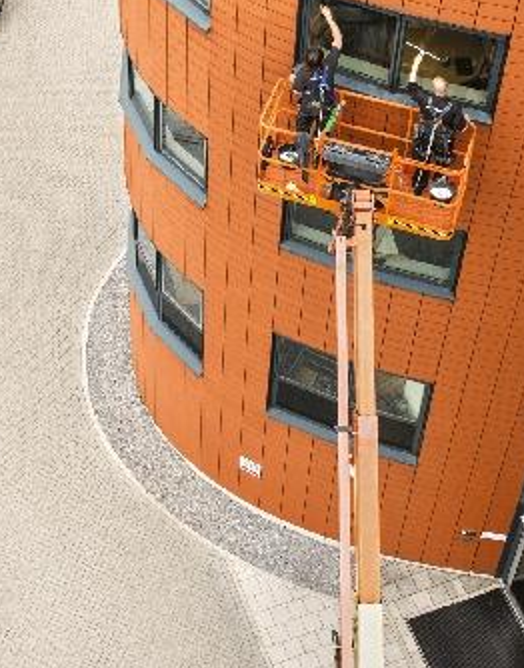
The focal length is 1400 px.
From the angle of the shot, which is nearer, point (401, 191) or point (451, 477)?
point (401, 191)

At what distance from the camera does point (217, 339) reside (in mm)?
19238

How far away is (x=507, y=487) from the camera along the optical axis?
1953 centimetres

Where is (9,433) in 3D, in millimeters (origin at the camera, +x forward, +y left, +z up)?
(22870, 4118, -1611)

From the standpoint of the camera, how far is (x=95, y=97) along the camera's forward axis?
92.1 feet

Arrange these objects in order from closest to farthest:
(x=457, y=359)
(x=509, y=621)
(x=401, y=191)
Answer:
(x=401, y=191) → (x=457, y=359) → (x=509, y=621)

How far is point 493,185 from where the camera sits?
49.7 feet

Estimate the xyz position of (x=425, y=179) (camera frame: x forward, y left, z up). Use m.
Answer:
(14.74, -1.70, 1.62)

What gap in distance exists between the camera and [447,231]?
14.6 meters

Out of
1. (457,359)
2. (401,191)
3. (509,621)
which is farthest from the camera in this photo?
(509,621)

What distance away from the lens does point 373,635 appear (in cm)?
903

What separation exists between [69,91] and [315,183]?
14494mm

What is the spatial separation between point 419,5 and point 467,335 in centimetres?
486

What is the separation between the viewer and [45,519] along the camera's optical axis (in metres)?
21.9

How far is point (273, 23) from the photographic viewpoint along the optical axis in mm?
14589

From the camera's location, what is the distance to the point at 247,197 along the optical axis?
1670cm

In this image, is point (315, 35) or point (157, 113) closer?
point (315, 35)

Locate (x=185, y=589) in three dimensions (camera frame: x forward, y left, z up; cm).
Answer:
(2129, 116, -377)

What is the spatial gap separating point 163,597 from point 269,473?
2.43 meters

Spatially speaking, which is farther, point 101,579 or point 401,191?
point 101,579

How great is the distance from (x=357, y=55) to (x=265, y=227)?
2933 millimetres

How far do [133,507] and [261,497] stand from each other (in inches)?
80.7

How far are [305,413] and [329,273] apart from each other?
3.31 metres
